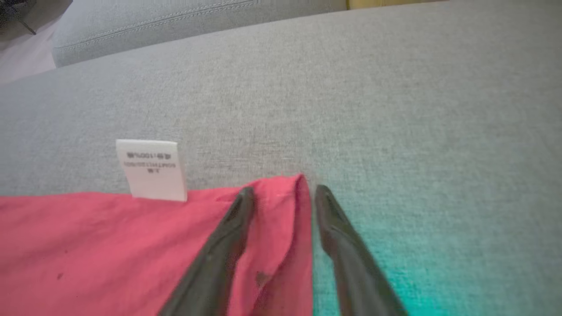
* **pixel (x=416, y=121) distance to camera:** 4.7 inches
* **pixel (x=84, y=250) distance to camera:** 4.2 inches
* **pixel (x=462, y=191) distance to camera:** 3.9 inches
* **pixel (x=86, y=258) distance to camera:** 4.1 inches
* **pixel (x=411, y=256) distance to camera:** 3.5 inches
